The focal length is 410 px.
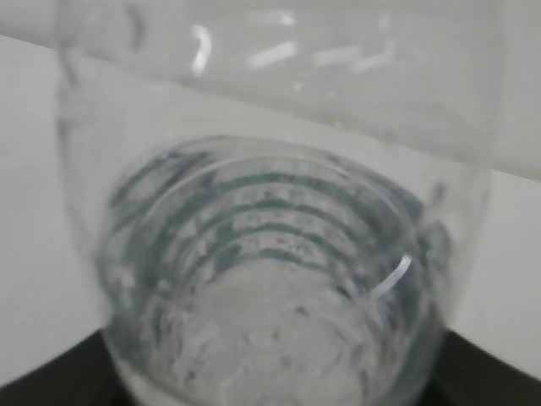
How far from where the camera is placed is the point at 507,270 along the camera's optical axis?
0.955 ft

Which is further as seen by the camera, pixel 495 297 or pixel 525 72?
pixel 525 72

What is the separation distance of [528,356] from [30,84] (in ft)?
1.71

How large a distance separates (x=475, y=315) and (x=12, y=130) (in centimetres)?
41.0

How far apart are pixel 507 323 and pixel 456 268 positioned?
0.05 meters

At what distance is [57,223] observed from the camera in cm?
29.3

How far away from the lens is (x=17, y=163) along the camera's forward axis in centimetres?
34.7

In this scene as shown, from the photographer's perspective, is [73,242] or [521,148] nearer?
[73,242]

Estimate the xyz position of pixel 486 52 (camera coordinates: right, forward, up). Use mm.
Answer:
(184, 360, 117)

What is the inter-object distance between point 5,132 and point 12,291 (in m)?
0.20

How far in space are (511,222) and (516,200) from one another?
0.04 m

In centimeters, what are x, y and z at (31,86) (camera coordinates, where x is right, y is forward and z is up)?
(-26.8, 46.6, 11.2)

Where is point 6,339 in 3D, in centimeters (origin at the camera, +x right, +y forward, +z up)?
(-14.1, 22.1, -8.0)

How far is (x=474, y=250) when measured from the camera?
0.30m

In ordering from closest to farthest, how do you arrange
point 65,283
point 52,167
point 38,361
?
point 38,361 < point 65,283 < point 52,167

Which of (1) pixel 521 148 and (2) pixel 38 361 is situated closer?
(2) pixel 38 361

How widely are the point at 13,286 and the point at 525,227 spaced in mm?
364

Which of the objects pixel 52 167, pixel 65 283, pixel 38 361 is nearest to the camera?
pixel 38 361

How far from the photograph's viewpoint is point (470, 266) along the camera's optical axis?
0.29 meters

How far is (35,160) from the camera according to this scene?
1.159 ft

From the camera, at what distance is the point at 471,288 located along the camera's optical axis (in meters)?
0.27

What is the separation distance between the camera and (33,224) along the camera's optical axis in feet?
0.96

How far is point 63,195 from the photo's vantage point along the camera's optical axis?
0.32m
